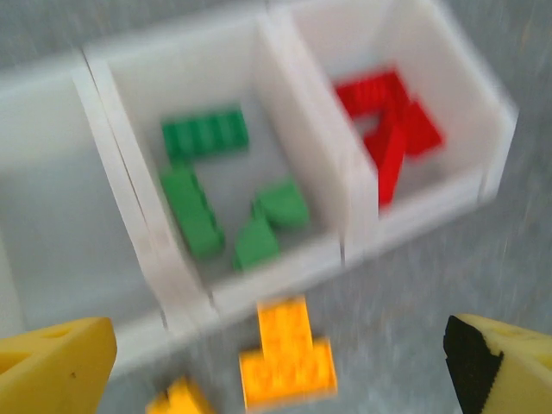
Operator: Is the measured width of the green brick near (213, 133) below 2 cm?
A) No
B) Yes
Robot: A
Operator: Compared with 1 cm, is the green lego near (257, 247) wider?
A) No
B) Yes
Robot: B
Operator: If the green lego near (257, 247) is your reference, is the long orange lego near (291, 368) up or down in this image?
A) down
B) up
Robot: A
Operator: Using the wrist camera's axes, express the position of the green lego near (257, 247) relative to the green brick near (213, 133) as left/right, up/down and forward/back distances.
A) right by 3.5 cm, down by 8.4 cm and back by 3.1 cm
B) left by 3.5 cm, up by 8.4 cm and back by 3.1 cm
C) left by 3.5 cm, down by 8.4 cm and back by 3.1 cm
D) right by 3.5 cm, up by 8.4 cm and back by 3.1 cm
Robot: A
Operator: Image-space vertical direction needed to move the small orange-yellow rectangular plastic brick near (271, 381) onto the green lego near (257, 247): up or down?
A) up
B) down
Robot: A
